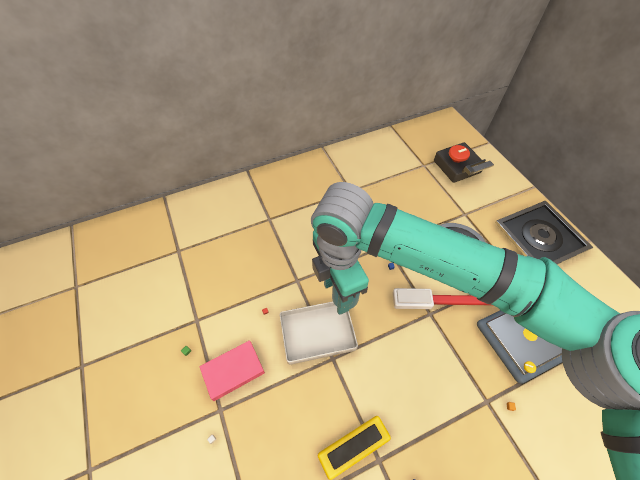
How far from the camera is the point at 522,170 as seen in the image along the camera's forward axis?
166.8 cm

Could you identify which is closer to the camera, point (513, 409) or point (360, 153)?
point (513, 409)

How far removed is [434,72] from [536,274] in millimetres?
1141

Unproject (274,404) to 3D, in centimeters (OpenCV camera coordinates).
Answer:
(-11.3, 40.9, 88.0)

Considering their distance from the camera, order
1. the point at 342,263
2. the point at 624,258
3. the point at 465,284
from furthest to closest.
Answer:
1. the point at 624,258
2. the point at 342,263
3. the point at 465,284

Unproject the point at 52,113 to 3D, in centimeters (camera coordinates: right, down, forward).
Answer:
(-68.0, -32.2, 90.0)

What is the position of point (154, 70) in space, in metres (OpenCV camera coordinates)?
(-0.430, -0.441, 0.920)

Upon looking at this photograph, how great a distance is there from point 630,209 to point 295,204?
1214 millimetres

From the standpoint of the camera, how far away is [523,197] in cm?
123.9

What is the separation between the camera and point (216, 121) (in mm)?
1111

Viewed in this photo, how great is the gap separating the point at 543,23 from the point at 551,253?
0.904 metres

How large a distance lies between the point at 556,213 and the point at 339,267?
977 mm

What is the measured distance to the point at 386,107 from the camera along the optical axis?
1.368 meters

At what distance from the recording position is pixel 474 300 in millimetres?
1010

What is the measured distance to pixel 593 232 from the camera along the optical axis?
1.447 m

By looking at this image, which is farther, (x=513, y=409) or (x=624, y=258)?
(x=624, y=258)

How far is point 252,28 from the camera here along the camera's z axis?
3.082ft

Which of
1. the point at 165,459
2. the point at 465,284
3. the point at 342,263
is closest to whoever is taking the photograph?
the point at 465,284

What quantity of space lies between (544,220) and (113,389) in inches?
54.10

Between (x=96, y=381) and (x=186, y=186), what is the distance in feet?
2.169

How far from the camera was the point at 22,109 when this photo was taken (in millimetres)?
865

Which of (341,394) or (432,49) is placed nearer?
(341,394)

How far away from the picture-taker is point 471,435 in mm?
841
